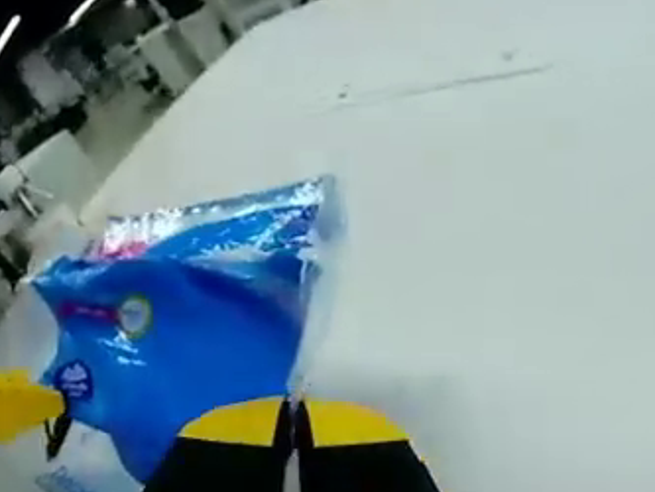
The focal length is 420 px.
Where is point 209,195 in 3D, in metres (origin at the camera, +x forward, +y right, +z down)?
(0.462, -0.135, -0.057)

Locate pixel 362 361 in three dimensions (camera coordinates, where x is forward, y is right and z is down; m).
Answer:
(0.236, 0.021, 0.067)

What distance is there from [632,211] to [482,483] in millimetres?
176

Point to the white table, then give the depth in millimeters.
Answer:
(579, 221), 223 millimeters

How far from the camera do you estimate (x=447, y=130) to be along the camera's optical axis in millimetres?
342

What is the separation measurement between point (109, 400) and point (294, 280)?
9.4cm

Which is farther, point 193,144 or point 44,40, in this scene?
point 44,40

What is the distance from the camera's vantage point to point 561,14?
381 millimetres

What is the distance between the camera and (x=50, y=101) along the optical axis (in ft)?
12.986

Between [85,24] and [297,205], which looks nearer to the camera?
[297,205]

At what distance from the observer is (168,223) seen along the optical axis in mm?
170

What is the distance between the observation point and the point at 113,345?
0.496 ft

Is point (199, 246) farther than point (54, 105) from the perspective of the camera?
No

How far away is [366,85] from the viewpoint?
0.472 metres

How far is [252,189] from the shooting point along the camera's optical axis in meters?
0.423

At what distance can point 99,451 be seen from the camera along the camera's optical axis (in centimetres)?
23.3

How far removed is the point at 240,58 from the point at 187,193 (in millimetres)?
524

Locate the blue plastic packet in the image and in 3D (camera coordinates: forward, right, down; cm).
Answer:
[176,331], at (14.8, -5.6, 3.3)

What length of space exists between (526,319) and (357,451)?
16.0 centimetres
